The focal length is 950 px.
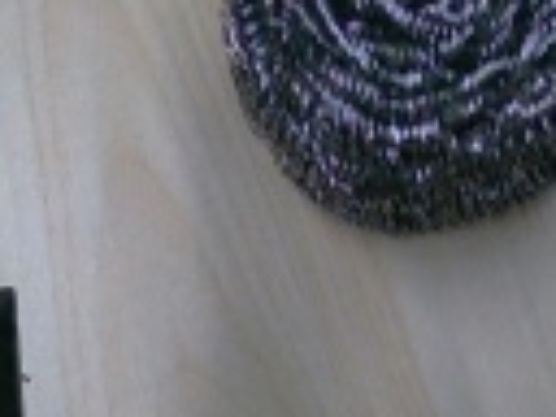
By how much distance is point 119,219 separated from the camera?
6.25 inches

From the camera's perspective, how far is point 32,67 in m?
0.168

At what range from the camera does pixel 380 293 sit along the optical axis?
15.3cm

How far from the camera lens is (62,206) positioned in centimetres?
16.0

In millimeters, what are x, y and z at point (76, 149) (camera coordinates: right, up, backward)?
(-35, 10, -163)

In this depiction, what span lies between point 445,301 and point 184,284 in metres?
0.042

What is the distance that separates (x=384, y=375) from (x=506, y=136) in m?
0.046

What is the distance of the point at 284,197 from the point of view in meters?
0.158

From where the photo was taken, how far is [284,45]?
0.415 feet

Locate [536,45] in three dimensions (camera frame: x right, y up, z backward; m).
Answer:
(0.033, 0.020, -0.122)

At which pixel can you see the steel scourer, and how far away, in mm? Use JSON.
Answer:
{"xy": [436, 10], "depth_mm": 122}

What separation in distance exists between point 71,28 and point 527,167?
0.278ft

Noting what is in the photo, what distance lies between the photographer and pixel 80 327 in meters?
0.153

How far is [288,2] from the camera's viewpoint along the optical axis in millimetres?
127
